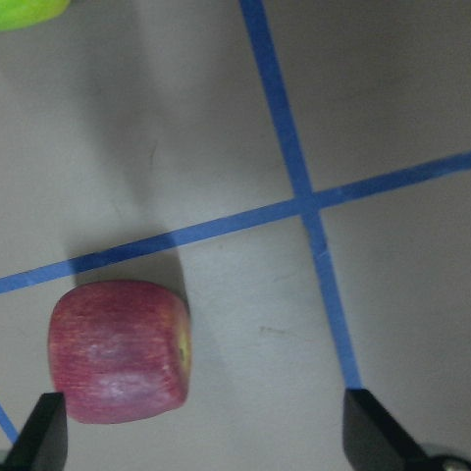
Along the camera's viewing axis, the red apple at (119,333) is 21cm out.
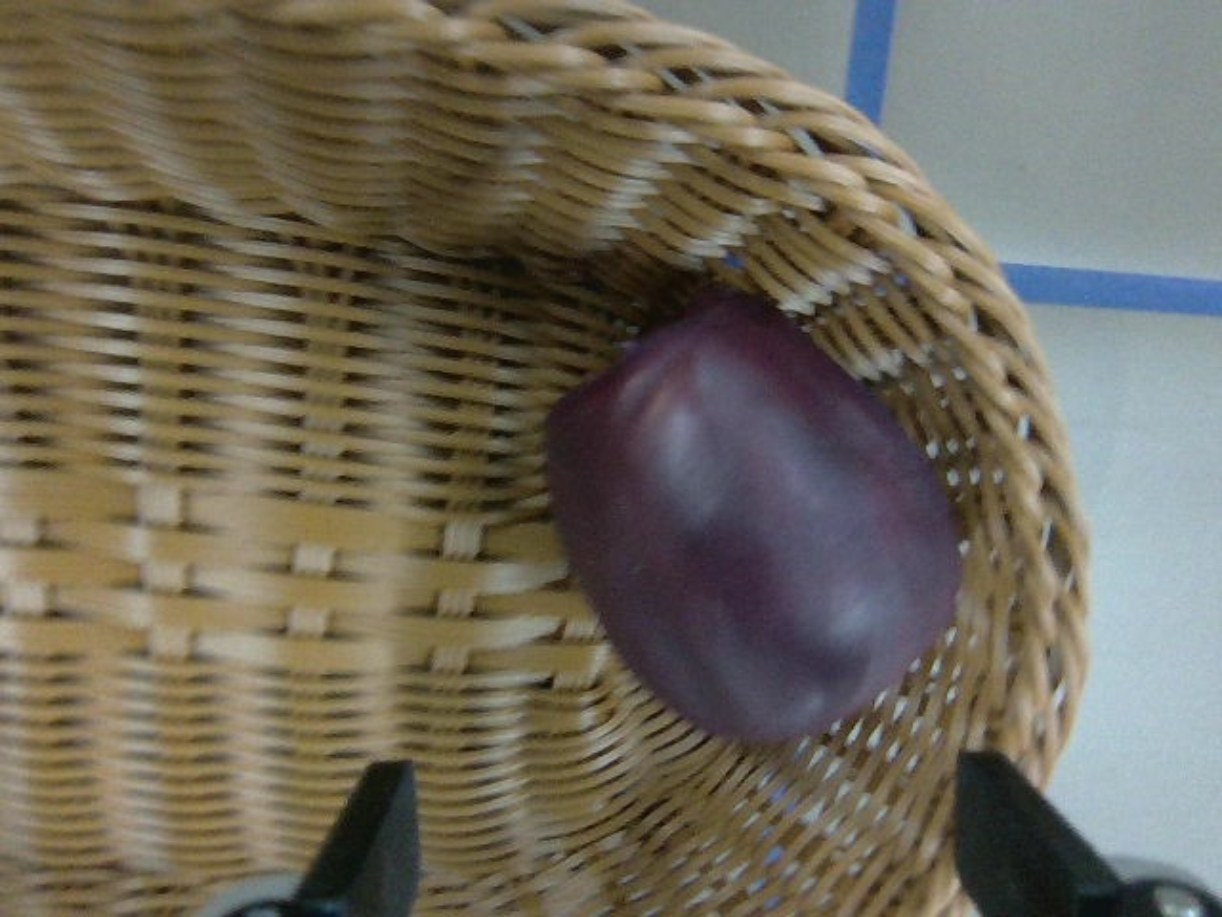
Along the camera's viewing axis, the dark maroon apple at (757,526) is 16cm out.
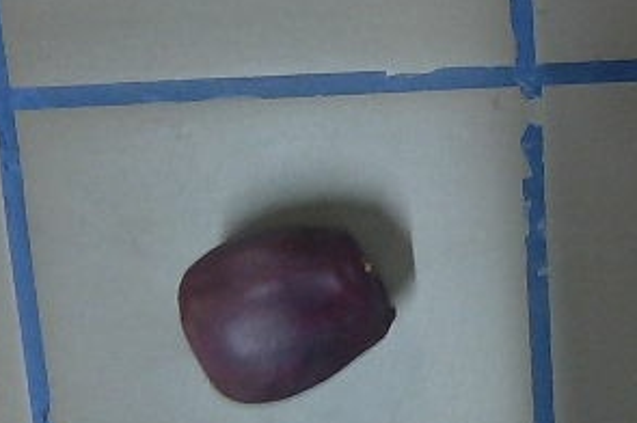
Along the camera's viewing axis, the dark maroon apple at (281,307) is 40cm out.
